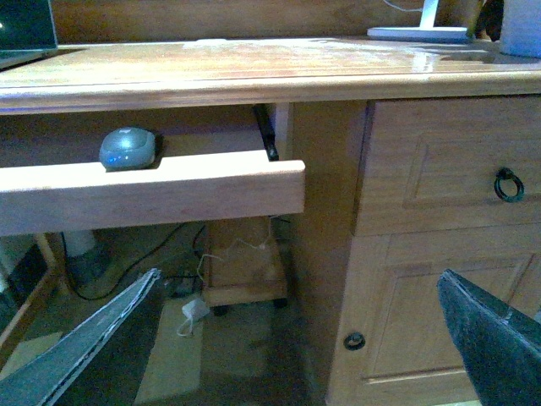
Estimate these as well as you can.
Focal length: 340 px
What's the lateral misalignment of the drawer seen at (x=439, y=161) relative to the jaws? I need it in cm.

From here, 20.7 cm right.

How much approach distance remains between the fingertips and the drawer seen at (x=439, y=161)? I need it in cm.

32.4 cm.

